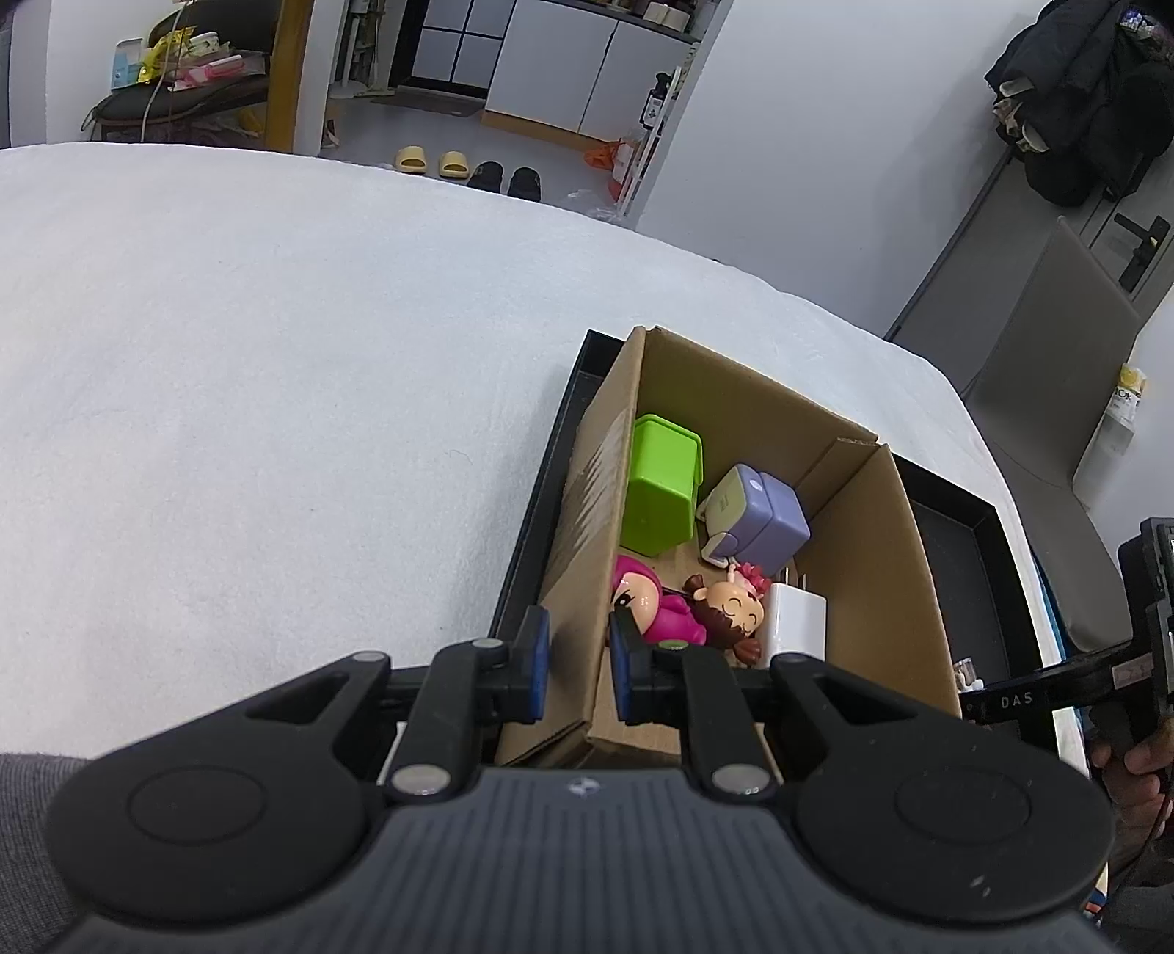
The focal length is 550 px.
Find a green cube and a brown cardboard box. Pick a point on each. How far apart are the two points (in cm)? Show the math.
Green cube: at (666, 472), depth ≈ 24.4 cm
Brown cardboard box: at (862, 558), depth ≈ 24.7 cm
Gap across the image ≈ 11.0 cm
Depth gap = 24.7 - 24.4 = 0.3 cm
Total distance = √(gap across the image² + depth gap²) = √(11.0² + 0.3²) = 11.0 cm
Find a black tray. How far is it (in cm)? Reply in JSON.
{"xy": [968, 551], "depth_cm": 39.3}
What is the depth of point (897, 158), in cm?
109.0
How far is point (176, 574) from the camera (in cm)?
19.4
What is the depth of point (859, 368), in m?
0.537
